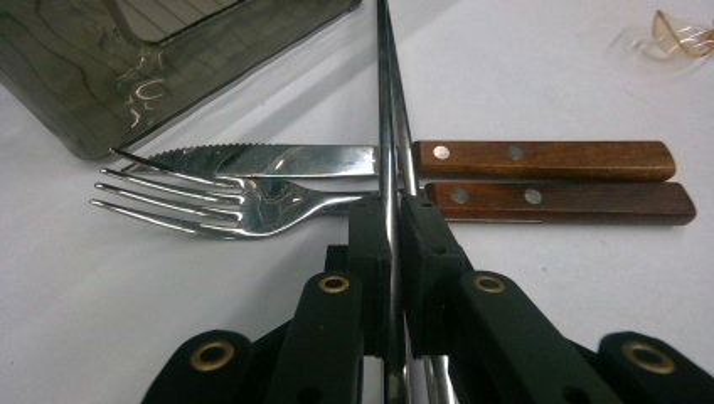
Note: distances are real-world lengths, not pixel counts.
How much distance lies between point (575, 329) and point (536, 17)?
0.526ft

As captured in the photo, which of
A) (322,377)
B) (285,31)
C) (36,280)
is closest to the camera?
(322,377)

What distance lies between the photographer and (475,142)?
0.14 m

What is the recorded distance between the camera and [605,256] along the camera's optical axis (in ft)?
0.43

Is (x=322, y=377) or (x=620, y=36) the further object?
(x=620, y=36)

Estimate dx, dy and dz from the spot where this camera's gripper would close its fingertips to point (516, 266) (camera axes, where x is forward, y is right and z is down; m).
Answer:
(0.014, 0.046, 0.015)

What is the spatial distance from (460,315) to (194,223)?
0.308ft

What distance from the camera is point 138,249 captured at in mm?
121

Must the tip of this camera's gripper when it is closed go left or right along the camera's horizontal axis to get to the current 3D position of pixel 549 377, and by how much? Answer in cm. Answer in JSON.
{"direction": "right", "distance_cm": 1.6}

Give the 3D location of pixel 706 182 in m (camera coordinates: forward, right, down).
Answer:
(0.149, 0.143, -0.008)

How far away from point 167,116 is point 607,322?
173mm

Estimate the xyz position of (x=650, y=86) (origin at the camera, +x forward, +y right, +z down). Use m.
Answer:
(0.174, 0.141, -0.056)

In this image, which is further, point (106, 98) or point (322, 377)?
point (106, 98)

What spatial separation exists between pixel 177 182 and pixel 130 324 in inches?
1.94

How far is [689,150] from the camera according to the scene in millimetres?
156

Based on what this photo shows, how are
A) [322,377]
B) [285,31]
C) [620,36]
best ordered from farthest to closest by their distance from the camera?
[620,36], [285,31], [322,377]

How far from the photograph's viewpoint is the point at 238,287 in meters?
0.12

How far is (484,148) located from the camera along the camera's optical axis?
0.450 feet

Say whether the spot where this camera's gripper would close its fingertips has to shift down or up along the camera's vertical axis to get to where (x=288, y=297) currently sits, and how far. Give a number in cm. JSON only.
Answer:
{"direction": "down", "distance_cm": 2.3}

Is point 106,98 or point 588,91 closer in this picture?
point 106,98

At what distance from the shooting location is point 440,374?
87 millimetres

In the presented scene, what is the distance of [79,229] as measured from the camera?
0.403 feet

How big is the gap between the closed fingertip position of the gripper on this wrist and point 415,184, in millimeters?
24

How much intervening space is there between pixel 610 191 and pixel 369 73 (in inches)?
4.24

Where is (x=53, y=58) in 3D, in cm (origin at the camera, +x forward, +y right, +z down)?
(9.8, -8.2, -3.9)

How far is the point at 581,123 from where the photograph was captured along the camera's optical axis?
160 millimetres

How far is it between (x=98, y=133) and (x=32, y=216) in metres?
0.04
